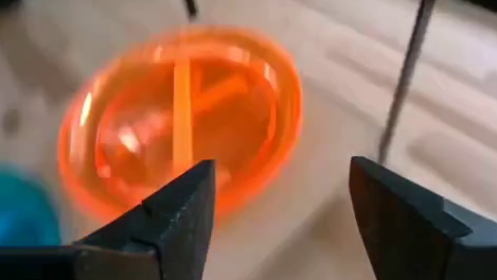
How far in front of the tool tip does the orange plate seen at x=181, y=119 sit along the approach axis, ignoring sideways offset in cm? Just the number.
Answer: 11.7
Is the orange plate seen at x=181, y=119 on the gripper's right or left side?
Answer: left
